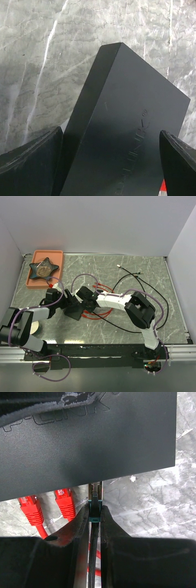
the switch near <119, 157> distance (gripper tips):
2 cm
